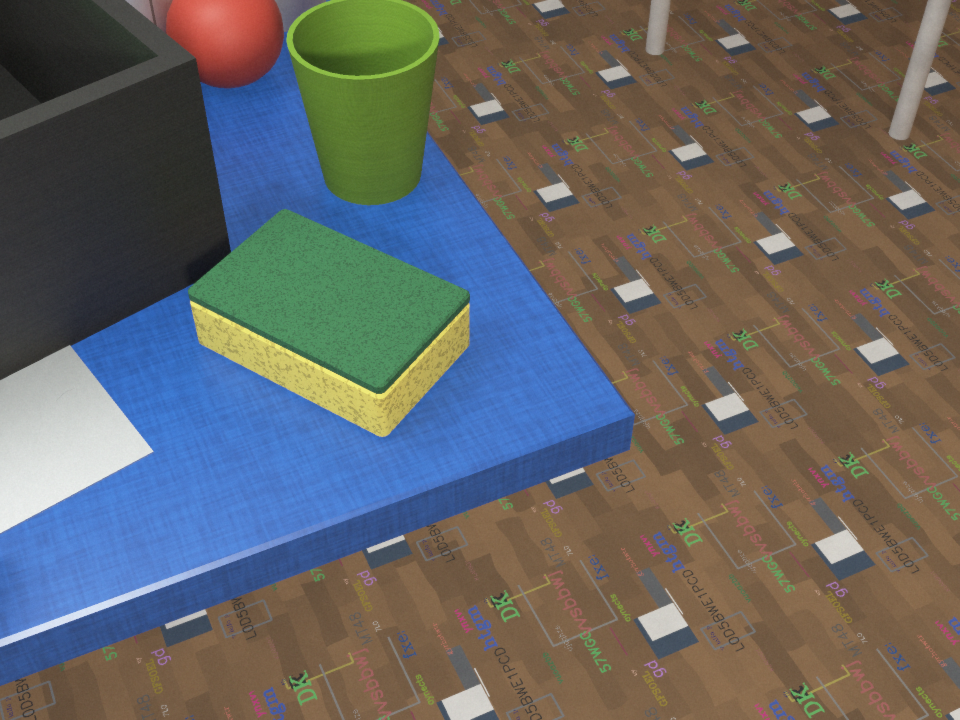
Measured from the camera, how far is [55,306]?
0.57m

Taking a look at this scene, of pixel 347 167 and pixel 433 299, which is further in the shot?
pixel 347 167

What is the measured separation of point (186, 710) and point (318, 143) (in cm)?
67.8

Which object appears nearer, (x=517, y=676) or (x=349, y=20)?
(x=349, y=20)

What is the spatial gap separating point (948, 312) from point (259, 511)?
3.869 feet

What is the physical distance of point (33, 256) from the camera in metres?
0.55

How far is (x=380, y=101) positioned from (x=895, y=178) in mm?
1233

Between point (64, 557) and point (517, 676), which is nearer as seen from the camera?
point (64, 557)

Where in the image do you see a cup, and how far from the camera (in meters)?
(371,109), 0.610 meters

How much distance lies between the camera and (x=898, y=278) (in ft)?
5.06

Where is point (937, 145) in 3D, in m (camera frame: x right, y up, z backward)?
(0.629, 0.295, -1.728)

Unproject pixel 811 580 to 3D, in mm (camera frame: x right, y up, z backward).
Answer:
(327, -217, -1240)

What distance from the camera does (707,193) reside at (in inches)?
65.05

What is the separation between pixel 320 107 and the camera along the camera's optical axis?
0.62 m

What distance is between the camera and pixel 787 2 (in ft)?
6.50

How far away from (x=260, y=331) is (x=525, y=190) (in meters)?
1.13

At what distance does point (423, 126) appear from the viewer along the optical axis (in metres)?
0.64

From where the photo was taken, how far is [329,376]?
21.43 inches
